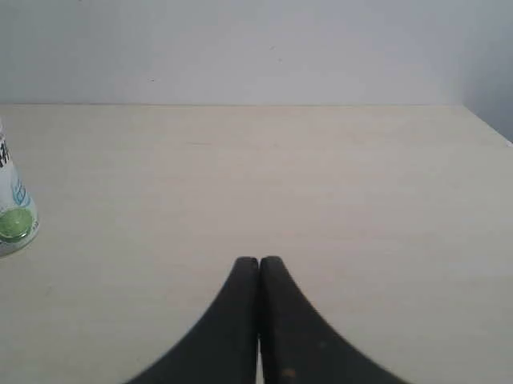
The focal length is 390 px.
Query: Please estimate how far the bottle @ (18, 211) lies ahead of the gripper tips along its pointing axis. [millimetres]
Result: around 223 millimetres
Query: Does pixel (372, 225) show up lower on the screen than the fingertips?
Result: no
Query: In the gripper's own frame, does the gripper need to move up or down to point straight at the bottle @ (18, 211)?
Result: down
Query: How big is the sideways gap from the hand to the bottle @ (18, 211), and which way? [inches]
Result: left by 8.2 inches
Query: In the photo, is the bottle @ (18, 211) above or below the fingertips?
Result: above
